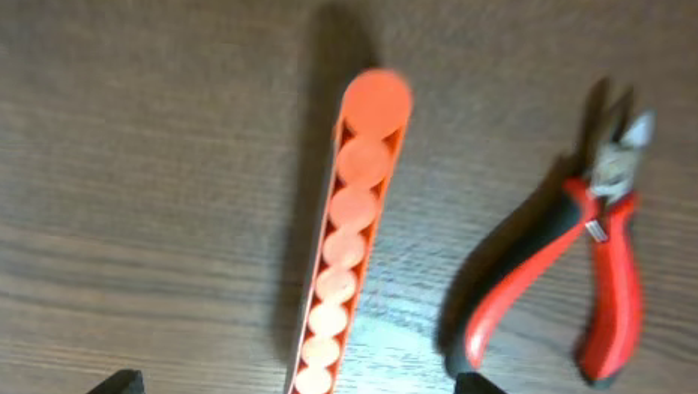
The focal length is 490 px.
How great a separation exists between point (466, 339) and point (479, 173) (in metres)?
0.060

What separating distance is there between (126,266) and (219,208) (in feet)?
0.129

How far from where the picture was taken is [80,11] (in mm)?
134

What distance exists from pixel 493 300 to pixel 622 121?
0.239 ft

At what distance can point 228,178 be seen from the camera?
0.514ft

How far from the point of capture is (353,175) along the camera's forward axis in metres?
0.141

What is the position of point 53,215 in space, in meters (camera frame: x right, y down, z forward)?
(-0.098, 0.006, 0.150)

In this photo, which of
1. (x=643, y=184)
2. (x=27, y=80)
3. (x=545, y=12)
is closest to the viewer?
(x=27, y=80)

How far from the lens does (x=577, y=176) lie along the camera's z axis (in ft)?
0.574

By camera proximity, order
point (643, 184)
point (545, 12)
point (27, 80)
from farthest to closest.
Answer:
1. point (643, 184)
2. point (545, 12)
3. point (27, 80)

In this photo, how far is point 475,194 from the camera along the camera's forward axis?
174 mm

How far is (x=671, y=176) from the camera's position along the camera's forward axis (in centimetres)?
18.5

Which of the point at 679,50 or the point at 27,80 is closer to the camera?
the point at 27,80

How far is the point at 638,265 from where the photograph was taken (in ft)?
0.640

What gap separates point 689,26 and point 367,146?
0.113 metres

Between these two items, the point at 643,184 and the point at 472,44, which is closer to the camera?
the point at 472,44

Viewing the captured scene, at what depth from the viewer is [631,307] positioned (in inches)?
7.33

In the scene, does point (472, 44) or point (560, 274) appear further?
point (560, 274)

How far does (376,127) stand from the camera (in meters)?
0.137

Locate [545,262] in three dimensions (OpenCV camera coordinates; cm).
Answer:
(6.6, 2.2, 17.2)

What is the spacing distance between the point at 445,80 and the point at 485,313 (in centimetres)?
8.1

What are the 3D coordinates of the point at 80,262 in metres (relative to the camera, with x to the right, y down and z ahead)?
(-0.092, 0.022, 0.157)

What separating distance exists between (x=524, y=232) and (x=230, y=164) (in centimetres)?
10.7
